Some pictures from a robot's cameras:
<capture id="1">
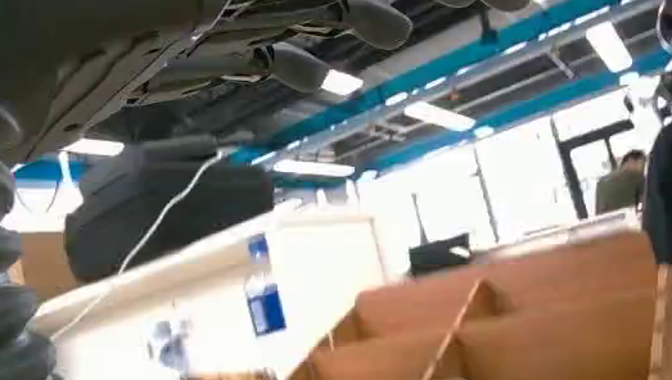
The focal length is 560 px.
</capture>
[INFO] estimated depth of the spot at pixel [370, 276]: 0.702 meters.
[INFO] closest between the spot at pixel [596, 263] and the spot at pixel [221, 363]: The spot at pixel [596, 263].
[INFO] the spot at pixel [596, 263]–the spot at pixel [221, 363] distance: 0.703 meters.
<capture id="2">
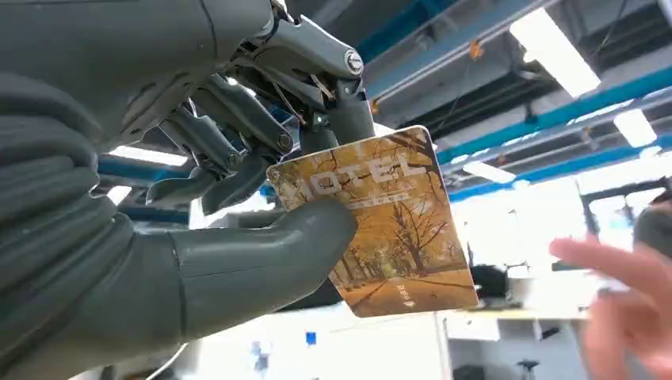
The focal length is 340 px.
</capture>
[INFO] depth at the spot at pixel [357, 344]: 0.367 meters.
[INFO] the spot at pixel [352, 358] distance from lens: 0.360 meters.
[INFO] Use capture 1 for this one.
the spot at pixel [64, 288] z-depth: 0.934 meters.
